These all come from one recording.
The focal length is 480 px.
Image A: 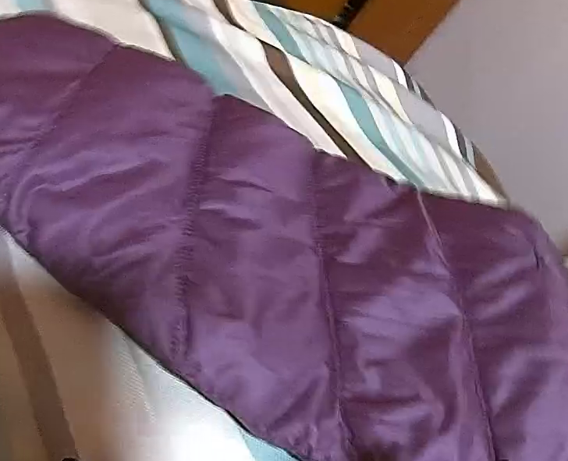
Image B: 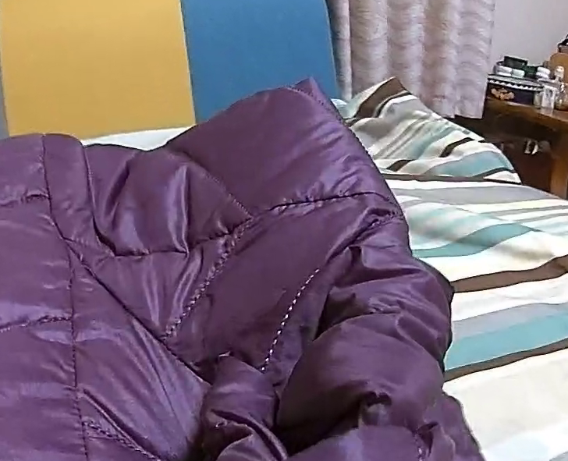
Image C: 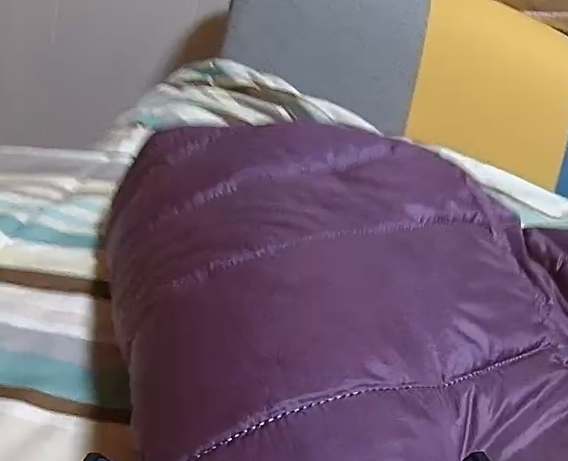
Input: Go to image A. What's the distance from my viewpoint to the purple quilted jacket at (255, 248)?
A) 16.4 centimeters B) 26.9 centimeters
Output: A) 16.4 centimeters
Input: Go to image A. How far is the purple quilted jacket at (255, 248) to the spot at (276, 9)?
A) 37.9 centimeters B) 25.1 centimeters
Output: A) 37.9 centimeters
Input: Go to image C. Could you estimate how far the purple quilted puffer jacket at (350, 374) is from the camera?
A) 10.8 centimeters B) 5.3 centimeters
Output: A) 10.8 centimeters
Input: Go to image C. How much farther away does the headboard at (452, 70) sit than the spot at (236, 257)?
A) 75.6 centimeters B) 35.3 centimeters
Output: A) 75.6 centimeters
